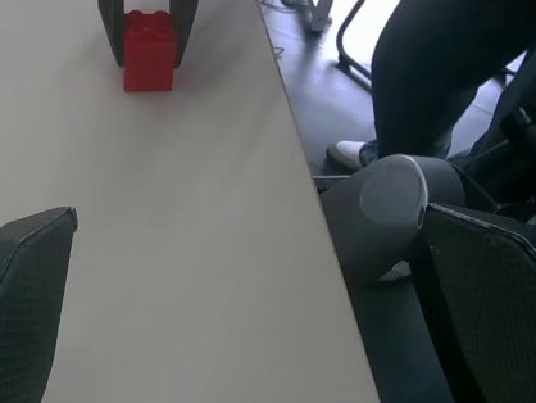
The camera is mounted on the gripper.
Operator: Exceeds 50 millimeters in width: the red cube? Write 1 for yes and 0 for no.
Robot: 0
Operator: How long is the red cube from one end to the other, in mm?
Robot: 47
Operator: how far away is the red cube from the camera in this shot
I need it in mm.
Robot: 296
